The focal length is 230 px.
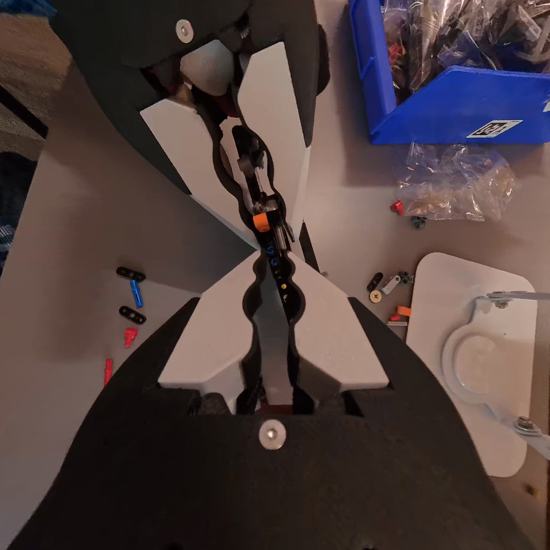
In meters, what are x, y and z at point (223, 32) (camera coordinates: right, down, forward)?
(-0.020, -0.091, 0.087)

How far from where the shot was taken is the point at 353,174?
0.259m

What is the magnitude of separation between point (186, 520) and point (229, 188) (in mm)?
128

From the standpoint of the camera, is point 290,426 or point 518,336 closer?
point 290,426

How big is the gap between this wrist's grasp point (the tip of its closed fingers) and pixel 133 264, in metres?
0.142

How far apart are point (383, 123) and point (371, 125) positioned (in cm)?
1.8

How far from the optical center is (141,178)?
0.219 m

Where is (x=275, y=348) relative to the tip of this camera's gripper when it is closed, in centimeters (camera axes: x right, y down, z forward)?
(0.0, 8.7, 7.4)

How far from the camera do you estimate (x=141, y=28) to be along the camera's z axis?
82 millimetres

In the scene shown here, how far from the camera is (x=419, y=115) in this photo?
8.50 inches

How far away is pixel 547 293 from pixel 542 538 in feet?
0.960

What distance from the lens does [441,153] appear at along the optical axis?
278mm

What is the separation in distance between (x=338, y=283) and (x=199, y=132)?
186 millimetres

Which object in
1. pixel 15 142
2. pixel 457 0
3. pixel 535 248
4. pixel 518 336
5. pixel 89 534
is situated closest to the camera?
pixel 89 534

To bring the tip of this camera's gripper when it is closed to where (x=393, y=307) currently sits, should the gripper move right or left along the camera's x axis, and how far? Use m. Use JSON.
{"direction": "right", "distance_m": 0.130}

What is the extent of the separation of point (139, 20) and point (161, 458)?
133 mm

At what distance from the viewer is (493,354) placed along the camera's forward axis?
10.07 inches

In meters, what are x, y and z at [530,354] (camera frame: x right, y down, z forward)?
(0.301, 0.094, 0.272)

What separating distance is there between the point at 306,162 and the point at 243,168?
0.042 meters

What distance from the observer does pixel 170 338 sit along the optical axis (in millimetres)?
76

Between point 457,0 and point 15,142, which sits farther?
point 15,142

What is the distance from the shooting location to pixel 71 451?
0.050m

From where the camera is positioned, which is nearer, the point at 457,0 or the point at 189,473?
the point at 189,473

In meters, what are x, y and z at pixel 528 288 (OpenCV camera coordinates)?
(0.309, 0.016, 0.281)

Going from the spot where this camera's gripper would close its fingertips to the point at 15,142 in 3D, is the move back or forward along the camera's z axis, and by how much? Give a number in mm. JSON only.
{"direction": "forward", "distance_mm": 715}

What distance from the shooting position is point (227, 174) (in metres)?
0.132

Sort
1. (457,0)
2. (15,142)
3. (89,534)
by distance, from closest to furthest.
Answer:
(89,534) → (457,0) → (15,142)
